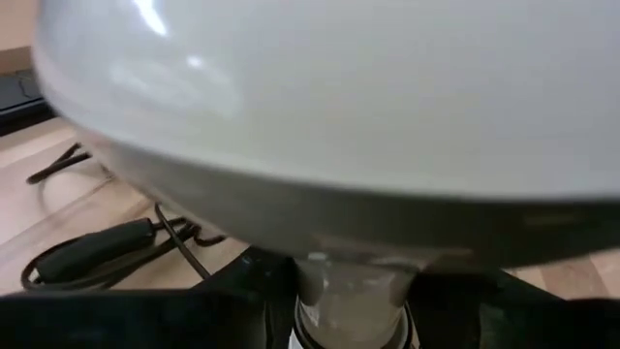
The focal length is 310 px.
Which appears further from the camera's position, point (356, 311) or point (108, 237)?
point (108, 237)

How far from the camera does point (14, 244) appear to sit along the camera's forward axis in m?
0.188

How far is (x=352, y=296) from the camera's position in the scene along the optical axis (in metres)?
0.076

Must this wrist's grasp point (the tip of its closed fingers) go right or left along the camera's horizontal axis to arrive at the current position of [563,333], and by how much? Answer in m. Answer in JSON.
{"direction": "right", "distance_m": 0.021}

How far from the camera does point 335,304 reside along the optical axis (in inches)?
3.11

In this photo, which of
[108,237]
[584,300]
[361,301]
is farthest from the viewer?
[108,237]

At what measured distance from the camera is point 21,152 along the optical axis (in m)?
0.265

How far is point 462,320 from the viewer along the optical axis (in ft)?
0.198

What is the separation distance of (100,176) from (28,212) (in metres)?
0.053

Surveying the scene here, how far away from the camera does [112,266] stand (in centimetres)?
18.4

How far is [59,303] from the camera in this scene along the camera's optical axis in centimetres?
3.6

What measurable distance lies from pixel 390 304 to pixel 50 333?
6.8cm

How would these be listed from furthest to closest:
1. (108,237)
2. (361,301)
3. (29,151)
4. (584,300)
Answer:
1. (29,151)
2. (108,237)
3. (361,301)
4. (584,300)

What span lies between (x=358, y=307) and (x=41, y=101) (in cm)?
40.6

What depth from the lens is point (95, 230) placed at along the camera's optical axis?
0.678 feet

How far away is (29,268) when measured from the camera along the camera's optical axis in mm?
175

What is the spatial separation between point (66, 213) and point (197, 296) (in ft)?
0.773

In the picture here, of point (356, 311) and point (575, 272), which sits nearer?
point (356, 311)

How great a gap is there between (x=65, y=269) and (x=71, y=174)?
11.1cm

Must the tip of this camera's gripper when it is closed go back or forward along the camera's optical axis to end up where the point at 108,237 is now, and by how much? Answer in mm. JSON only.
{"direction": "forward", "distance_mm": 82}

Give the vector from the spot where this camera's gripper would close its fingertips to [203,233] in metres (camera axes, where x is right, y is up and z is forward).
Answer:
(-0.086, -0.020, 0.109)

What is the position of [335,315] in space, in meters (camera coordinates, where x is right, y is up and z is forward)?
(0.006, -0.037, 0.083)

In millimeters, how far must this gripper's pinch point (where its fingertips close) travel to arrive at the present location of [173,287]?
123

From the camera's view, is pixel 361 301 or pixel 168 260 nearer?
pixel 361 301

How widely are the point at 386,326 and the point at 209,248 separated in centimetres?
15.1

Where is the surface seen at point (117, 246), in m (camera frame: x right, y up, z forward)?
(-0.119, -0.043, 0.190)

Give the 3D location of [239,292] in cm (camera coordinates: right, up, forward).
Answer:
(-1.4, -2.2, 5.9)
